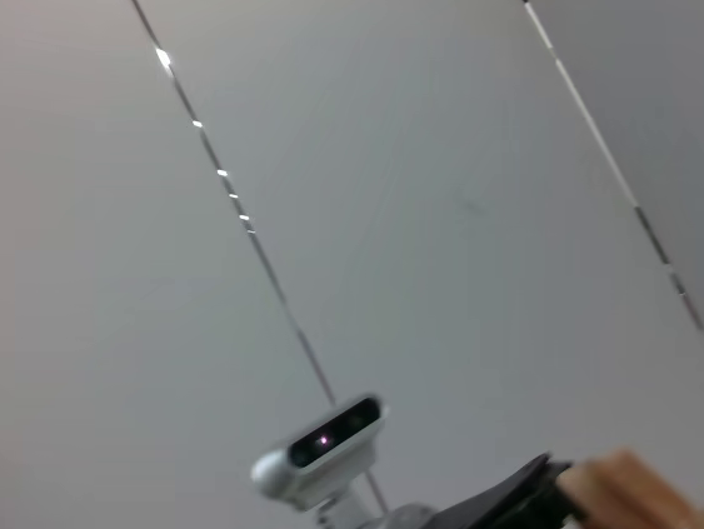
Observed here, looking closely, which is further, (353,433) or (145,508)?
(145,508)

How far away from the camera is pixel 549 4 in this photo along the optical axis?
0.89 meters

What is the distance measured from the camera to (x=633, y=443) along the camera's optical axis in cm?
85.5

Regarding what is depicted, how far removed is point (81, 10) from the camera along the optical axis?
84.6 centimetres

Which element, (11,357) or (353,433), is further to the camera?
(11,357)

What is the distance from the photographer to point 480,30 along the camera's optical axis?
2.887 ft

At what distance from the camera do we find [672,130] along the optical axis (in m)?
0.80

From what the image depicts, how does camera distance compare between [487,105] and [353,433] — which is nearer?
[353,433]

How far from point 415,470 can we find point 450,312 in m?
0.18

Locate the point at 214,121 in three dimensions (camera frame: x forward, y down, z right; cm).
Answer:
(84.7, -16.0, -15.4)

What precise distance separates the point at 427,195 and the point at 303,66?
0.669ft

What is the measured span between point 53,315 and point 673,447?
2.285 ft

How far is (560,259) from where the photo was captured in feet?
2.84

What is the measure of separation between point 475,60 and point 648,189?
243 millimetres

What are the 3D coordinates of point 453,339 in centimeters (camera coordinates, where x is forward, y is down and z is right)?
(85.0, 8.4, 11.3)

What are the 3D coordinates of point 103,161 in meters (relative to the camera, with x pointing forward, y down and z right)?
(0.833, -0.113, -0.273)

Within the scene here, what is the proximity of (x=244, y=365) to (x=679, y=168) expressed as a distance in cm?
50.9

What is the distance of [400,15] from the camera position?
0.88 meters

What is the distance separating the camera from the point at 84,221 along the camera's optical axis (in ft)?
2.71

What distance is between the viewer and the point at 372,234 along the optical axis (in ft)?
2.79

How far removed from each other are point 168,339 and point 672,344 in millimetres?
563
